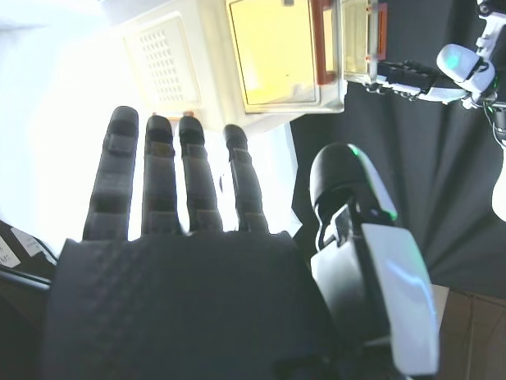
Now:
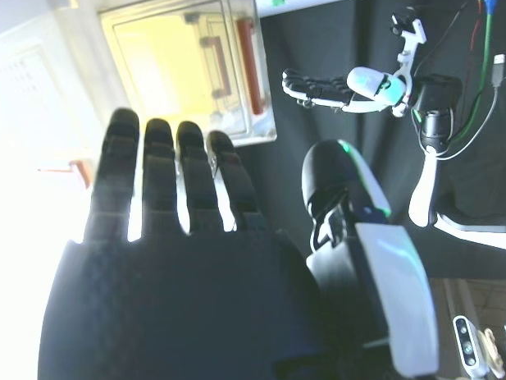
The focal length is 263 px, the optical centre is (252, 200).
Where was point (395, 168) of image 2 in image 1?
[481, 168]
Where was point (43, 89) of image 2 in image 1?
[175, 52]
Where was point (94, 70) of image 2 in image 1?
[216, 38]
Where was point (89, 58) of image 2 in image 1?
[214, 28]
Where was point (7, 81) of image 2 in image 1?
[149, 46]
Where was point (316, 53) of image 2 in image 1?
[406, 38]
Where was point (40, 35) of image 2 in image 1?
[181, 10]
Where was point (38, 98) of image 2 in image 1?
[169, 59]
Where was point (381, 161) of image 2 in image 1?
[467, 157]
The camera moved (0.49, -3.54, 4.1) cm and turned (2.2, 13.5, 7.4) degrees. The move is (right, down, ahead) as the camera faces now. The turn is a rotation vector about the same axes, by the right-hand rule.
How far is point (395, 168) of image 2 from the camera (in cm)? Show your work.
Match in image 1: (481, 168)
Lens distortion: too large to triangulate
Depth ≈ 87.5 cm
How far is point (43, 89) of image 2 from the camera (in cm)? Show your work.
Match in image 1: (175, 52)
Lens distortion: too large to triangulate
Depth ≈ 17.0 cm
